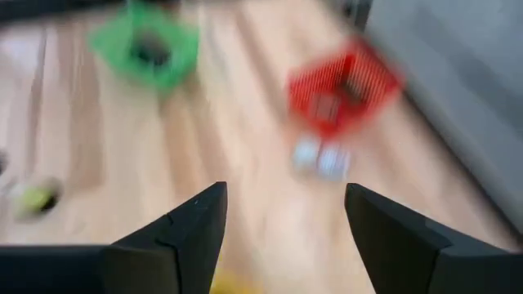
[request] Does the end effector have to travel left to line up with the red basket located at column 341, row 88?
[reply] No
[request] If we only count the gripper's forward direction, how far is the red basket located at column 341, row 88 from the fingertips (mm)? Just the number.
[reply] 374
